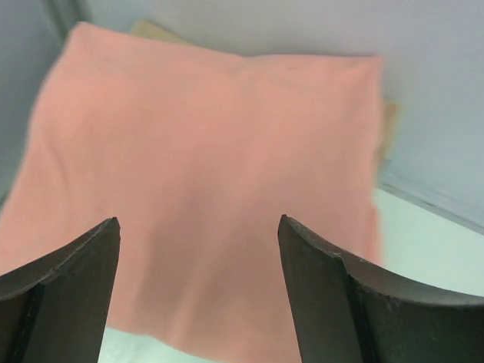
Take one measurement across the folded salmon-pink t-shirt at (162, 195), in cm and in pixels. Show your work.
Actual size ≈ 26.0 cm
Edge pixels: (17, 179), (377, 220)
Size in the image = √((377 − 17)² + (220 − 179)²) = 362 px
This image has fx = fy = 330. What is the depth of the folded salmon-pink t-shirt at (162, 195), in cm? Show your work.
Distance = focal length × actual size / size in the image = 330 × 26.0 / 362 = 23.7 cm
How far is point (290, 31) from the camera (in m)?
0.251
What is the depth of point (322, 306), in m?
0.097
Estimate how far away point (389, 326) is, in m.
0.062
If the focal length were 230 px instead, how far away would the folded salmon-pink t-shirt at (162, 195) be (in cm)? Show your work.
Distance = focal length × actual size / size in the image = 230 × 26.0 / 362 = 16.5 cm
